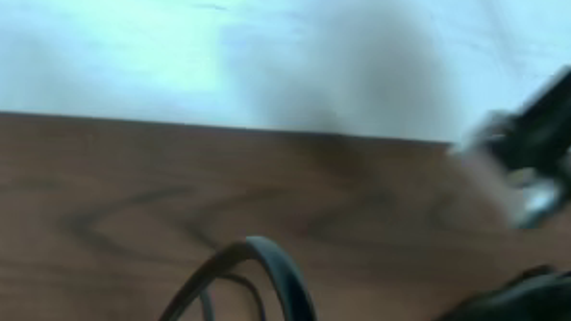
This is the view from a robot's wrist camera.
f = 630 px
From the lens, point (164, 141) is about 21.9 in away.
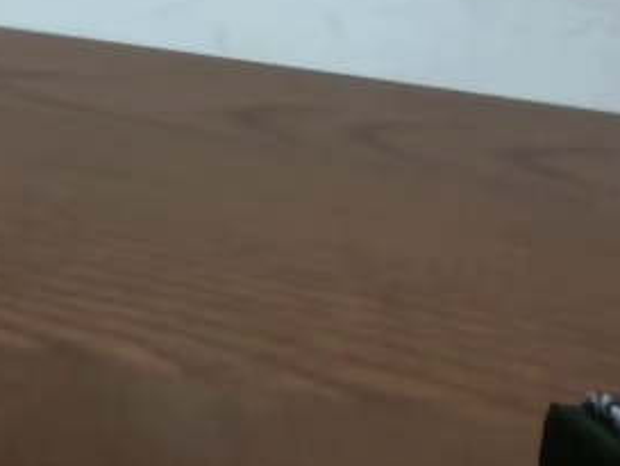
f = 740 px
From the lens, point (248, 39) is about 23.5 in away.
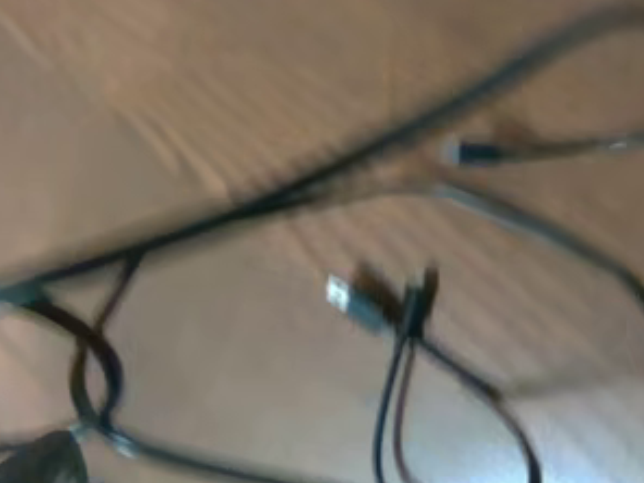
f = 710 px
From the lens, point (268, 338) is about 15.4 in away.
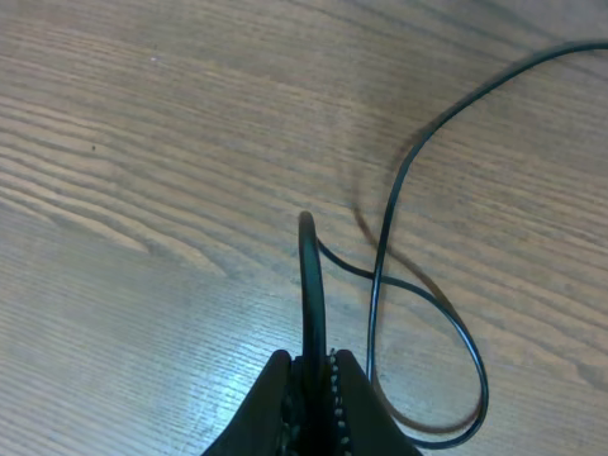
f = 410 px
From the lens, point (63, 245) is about 12.0 in away.
